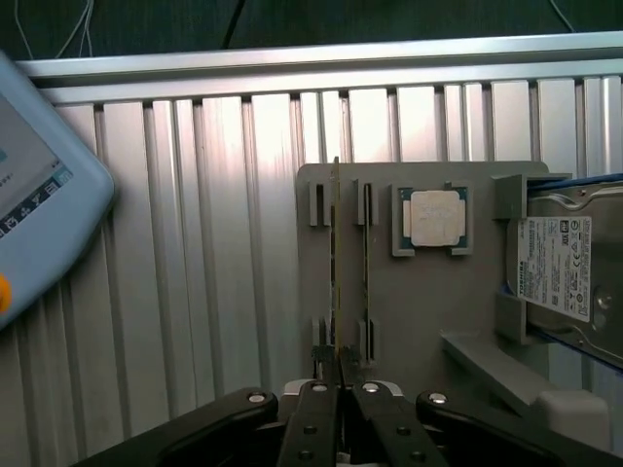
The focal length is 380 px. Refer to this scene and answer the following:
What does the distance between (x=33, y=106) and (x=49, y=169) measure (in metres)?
0.05

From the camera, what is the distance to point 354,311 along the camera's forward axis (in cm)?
31.2

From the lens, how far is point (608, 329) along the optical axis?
0.21 m

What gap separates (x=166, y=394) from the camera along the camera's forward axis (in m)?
0.32

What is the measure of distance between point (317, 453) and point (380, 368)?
0.832 feet

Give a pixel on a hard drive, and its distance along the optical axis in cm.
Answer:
[562, 262], 24.2 cm

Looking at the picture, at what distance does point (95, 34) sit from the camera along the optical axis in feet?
3.70

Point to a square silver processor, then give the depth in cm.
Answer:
(432,219), 29.8 cm

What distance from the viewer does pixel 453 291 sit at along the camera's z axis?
0.32m

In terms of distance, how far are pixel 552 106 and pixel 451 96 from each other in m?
0.09

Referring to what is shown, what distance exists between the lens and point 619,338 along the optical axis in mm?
200

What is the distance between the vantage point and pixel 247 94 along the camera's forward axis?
31.4cm

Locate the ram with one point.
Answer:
[336, 262]

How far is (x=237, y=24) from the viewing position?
1111mm

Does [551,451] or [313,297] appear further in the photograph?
[313,297]

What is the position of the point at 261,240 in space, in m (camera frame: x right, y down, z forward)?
(-0.040, 0.002, 0.316)

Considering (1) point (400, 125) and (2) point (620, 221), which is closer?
(2) point (620, 221)

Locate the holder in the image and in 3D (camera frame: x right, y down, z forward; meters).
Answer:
(410, 321), at (0.082, 0.068, 0.315)

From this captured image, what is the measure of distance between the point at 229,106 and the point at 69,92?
0.424 ft

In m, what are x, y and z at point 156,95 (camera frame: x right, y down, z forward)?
(-0.125, -0.116, 0.309)

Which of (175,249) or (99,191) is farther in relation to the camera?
(175,249)
